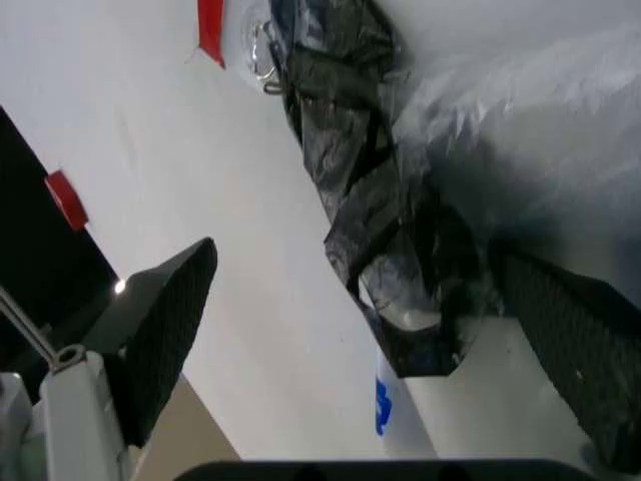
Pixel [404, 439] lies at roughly 22 centimetres from the camera.
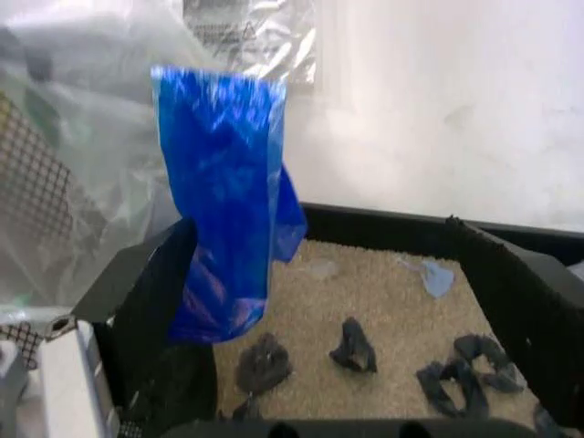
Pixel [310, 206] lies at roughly 45 centimetres from the camera.
